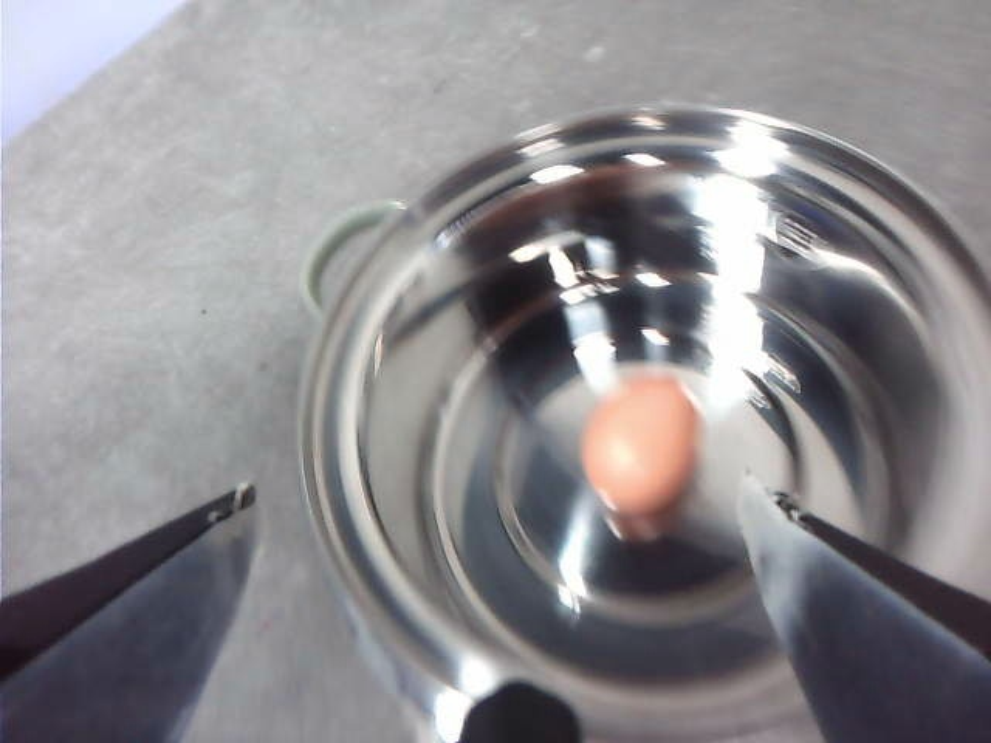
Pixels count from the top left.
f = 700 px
**Question:** At what distance from the camera does the egg appear? Round it. Tell me briefly.
**Answer:** Looks like 27 cm.

**Question:** To grasp the egg, what opening width is needed? Round it. Tell me briefly.
**Answer:** 4 cm, roughly.

